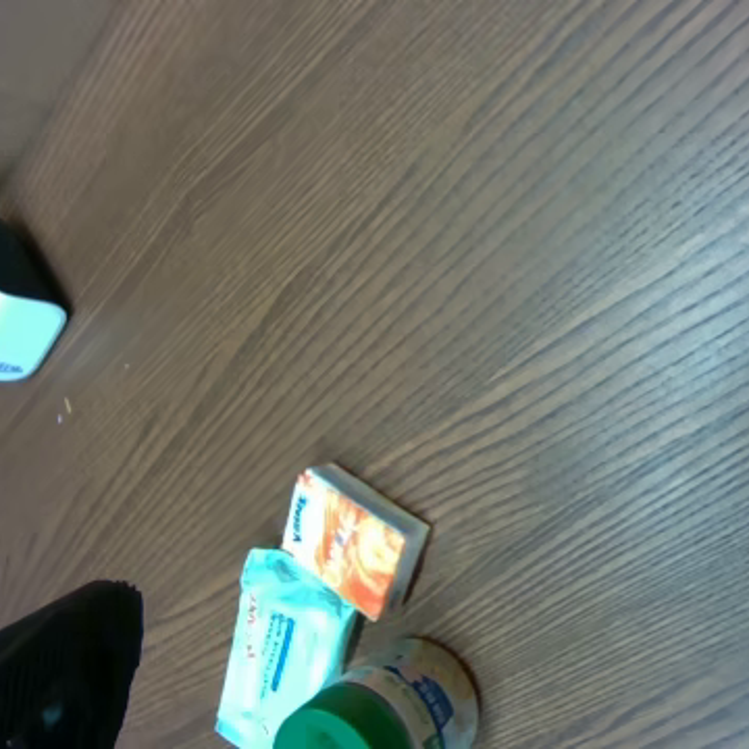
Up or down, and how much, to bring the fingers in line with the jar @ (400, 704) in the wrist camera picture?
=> 196 mm down
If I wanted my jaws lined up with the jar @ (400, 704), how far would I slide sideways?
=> 31 mm to the left
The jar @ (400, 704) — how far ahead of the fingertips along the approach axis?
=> 145 mm
